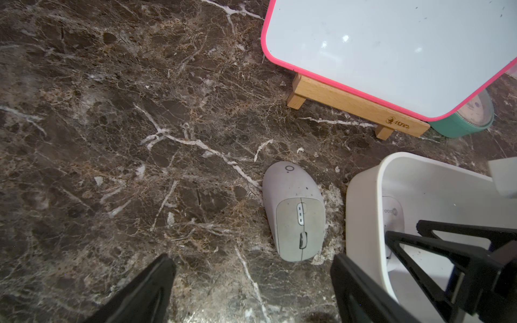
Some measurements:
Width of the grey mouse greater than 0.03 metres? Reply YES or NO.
YES.
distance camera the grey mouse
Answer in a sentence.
I'd say 0.194 metres.
